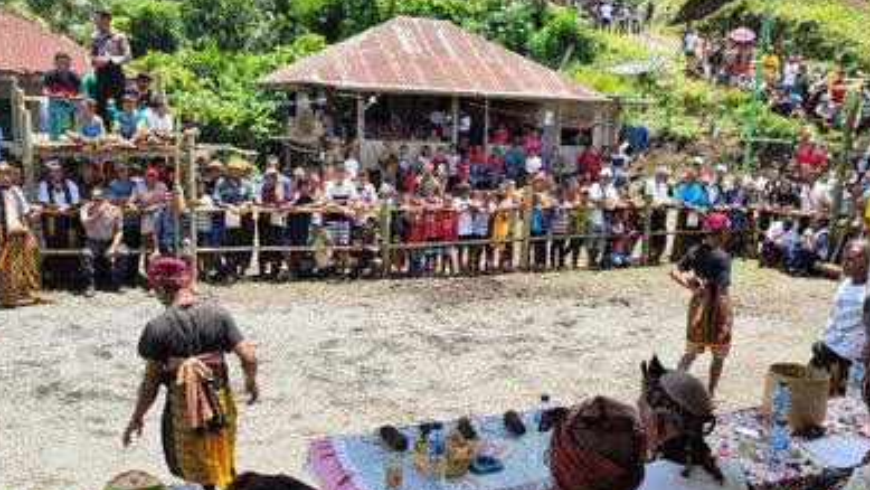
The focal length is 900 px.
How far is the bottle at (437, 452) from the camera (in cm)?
414.8
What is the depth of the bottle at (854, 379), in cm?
611.1
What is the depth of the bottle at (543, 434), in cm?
458.6
